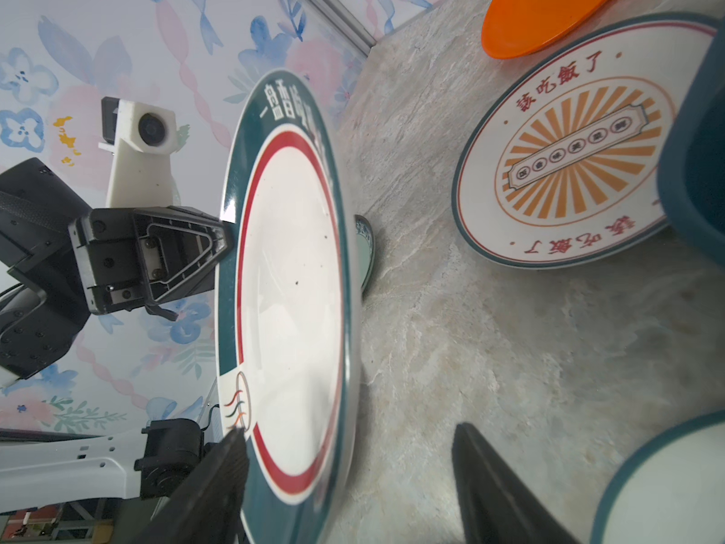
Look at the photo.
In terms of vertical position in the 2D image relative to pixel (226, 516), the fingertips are further up.
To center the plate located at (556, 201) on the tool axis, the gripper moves 15.9 centimetres right and 2.9 centimetres up.
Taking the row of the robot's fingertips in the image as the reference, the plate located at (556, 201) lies above it.
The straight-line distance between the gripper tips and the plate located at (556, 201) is 23.7 centimetres.
